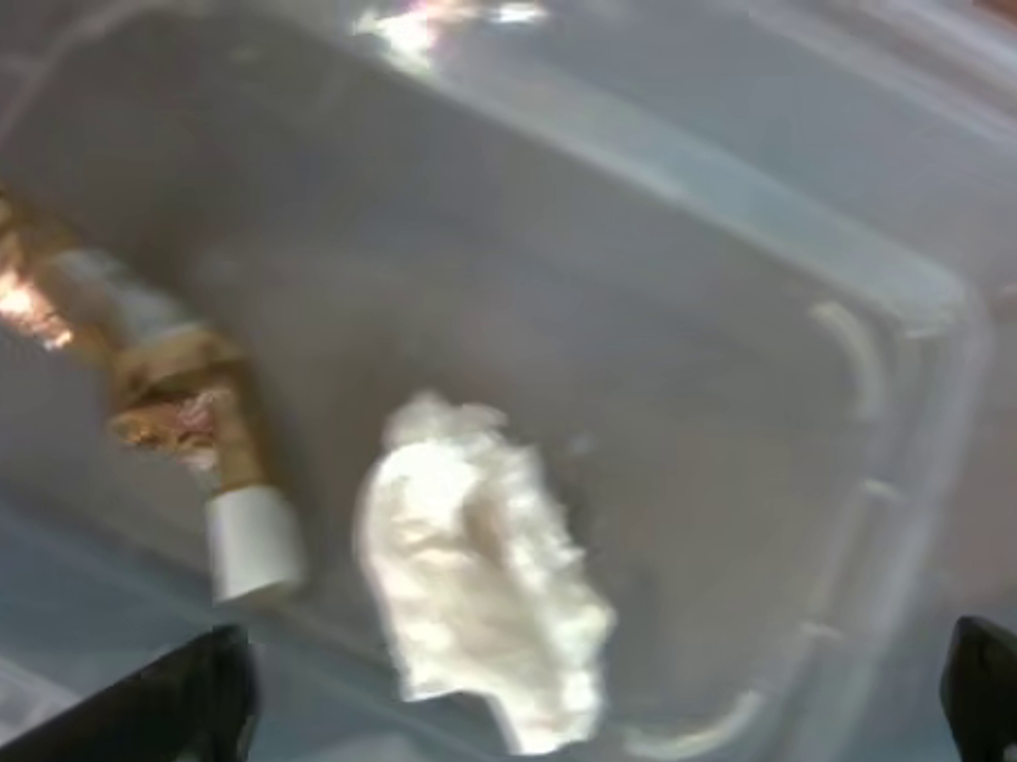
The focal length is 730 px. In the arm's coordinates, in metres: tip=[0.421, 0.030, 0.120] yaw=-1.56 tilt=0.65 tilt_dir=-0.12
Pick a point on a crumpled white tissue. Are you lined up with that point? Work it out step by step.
Crumpled white tissue: pixel (483, 568)
Where the gripper would land, going straight down: (574, 616)
Gap right in the image ≈ -0.020 m
Gap up in the image ≈ 0.009 m
Image right, in the arm's axes = (cos(yaw), sin(yaw)) = (cos(-1.56), sin(-1.56)) = (0.011, -1.000)
Image up, in the arm's axes = (-sin(yaw), cos(yaw)) = (1.000, 0.011)
Move = gap right · image right + gap up · image up = -0.020 · (0.011, -1.000) + 0.009 · (1.000, 0.011) = (0.009, 0.020) m
Target = tip + move = (0.421, 0.030) + (0.009, 0.020) = (0.430, 0.050) m
Length of the move = √(0.009² + 0.020²) = 0.022 m
Lined up (within 0.02 m)? 0.022 ≥ 0.02, so no
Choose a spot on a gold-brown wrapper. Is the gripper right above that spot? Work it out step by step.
Gold-brown wrapper: pixel (92, 336)
Where the gripper would land, going straight down: (574, 616)
Gap right in the image ≈ -0.123 m
Gap up in the image ≈ 0.065 m
Image right, in the arm's axes = (cos(yaw), sin(yaw)) = (cos(-1.56), sin(-1.56)) = (0.011, -1.000)
Image up, in the arm's axes = (-sin(yaw), cos(yaw)) = (1.000, 0.011)
Move = gap right · image right + gap up · image up = -0.123 · (0.011, -1.000) + 0.065 · (1.000, 0.011) = (0.064, 0.124) m
Target = tip + move = (0.421, 0.030) + (0.064, 0.124) = (0.485, 0.154) m
Length of the move = √(0.064² + 0.124²) = 0.140 m
Lined up (within 0.02 m)? 0.140 ≥ 0.02, so no
